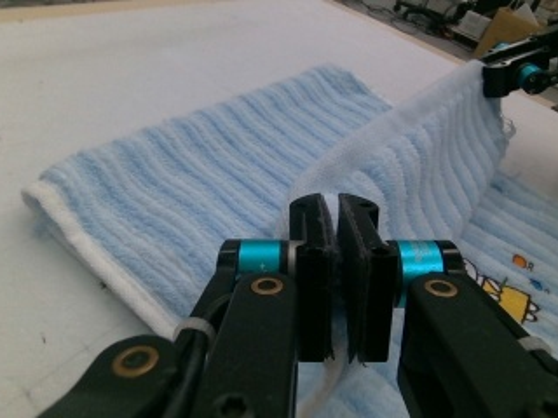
[request] Tell which is farther away: the surface at <489, 333> or the surface at <51, 159>.
[reply] surface at <51, 159>
[request] Can you tell if the surface at <400, 26> is closer to the camera than the surface at <89, 199>? Return a boolean.
[reply] False
[request] What depth does the camera see the surface at <136, 94> at? (in millimetres) Number only.
[reply] 259
[request] Less than 100 millimetres from the camera: is that where the surface at <185, 154> is? Return a boolean.
[reply] False
[request] what depth is the surface at <28, 157> at
(in millimetres) Number only.
[reply] 196
